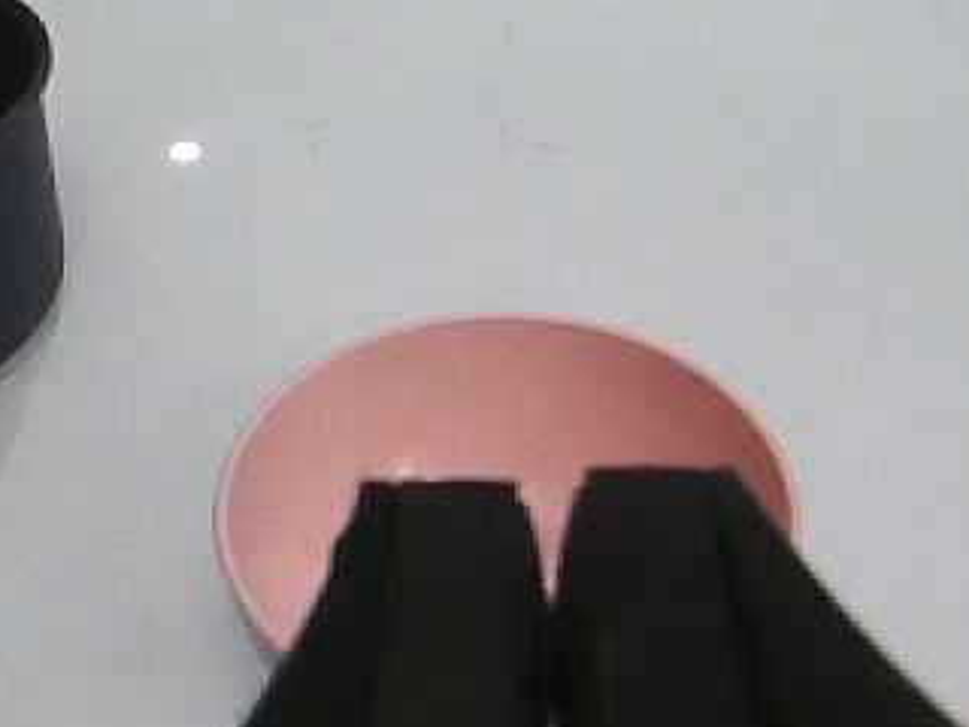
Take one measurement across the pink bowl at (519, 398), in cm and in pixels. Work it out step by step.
Real size ≈ 13.3 cm
Edges: (215, 518), (735, 399)
Size in the image = sqrt((735 - 215)^2 + (518 - 399)^2) = 533 px
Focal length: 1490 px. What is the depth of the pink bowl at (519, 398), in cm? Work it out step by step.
Distance from the camera = focal length * real size / size in the image = 1490 * 13.3 / 533 = 37.2 cm
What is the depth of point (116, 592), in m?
0.392
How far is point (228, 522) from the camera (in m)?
0.334
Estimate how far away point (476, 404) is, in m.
0.401
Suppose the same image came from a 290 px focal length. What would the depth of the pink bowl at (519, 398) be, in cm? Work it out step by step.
Distance from the camera = focal length * real size / size in the image = 290 * 13.3 / 533 = 7.2 cm
